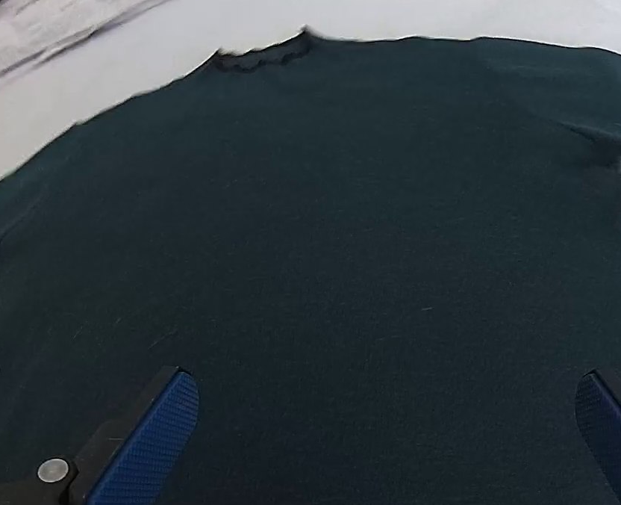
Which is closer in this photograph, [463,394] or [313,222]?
[463,394]

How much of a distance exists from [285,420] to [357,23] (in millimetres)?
448

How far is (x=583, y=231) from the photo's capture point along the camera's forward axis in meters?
0.25

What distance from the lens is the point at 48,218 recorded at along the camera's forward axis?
380 millimetres

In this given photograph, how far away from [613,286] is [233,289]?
0.748 feet

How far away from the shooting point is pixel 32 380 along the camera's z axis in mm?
276

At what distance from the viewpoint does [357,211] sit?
29.5 cm

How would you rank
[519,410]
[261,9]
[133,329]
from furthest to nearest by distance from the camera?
[261,9], [133,329], [519,410]

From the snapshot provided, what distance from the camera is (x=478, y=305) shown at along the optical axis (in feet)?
0.78

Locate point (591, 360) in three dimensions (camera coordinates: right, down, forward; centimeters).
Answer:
(14.3, 5.8, 20.3)

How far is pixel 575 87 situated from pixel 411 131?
15.2 cm

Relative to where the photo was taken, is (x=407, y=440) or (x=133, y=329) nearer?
(x=407, y=440)

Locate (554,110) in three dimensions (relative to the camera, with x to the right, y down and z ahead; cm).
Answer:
(18.9, -11.3, 31.5)

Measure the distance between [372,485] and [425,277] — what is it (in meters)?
0.12

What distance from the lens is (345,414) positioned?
22.1 centimetres

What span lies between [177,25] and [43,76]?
0.900 ft

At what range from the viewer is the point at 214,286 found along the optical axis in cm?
28.6

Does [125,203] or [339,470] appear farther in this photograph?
[125,203]

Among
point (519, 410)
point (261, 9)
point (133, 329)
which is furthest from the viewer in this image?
point (261, 9)

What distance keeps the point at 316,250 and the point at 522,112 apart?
0.20 metres

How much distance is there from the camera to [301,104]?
38.5 centimetres

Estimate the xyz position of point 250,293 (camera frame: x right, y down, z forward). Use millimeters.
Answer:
(-37, 24, 277)

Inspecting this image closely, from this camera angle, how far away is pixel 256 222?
308 millimetres
